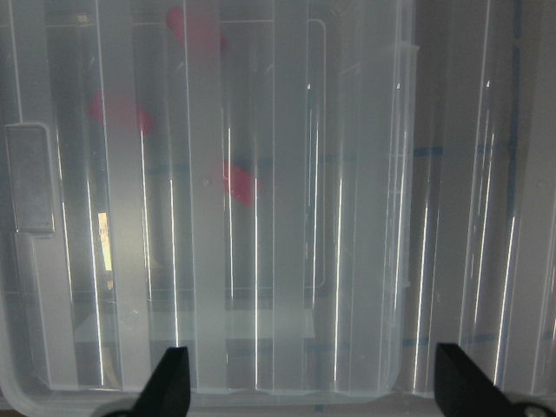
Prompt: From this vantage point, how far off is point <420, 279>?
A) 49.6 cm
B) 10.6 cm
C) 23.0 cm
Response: A) 49.6 cm

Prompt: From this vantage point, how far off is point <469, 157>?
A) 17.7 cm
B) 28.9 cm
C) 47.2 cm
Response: C) 47.2 cm

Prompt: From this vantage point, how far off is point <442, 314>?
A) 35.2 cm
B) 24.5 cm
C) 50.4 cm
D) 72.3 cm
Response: C) 50.4 cm

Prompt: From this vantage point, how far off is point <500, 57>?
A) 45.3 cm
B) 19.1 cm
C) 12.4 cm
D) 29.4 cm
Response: A) 45.3 cm

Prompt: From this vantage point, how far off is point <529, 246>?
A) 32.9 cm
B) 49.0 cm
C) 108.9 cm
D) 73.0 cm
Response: B) 49.0 cm

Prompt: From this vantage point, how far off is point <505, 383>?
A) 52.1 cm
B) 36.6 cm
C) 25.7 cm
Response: A) 52.1 cm

